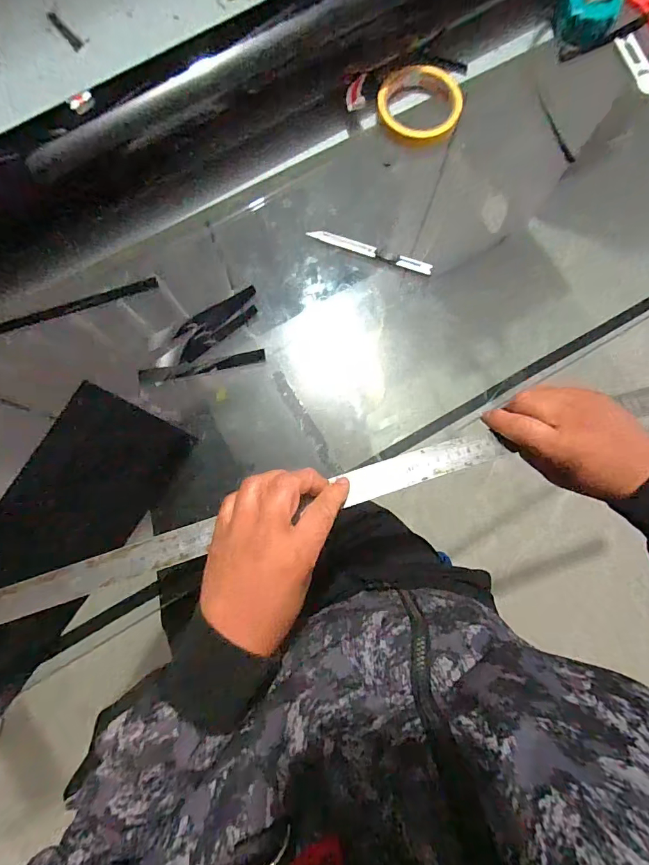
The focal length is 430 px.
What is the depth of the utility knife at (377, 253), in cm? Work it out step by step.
Edges: (307, 232), (432, 271)
Actual size across the view ≈ 14.3 cm
Size in pixels = sqrt((432 - 307)^2 + (271 - 232)^2) = 131 px
Depth = focal length * actual size / size in pixels = 430 * 14.3 / 131 = 46.9 cm
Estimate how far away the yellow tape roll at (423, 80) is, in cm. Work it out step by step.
Edges: (375, 104), (463, 104)
Actual size across the view ≈ 9.9 cm
Size in pixels = 463 - 375 = 88 px
Depth = focal length * actual size / size in pixels = 430 * 9.9 / 88 = 48.4 cm
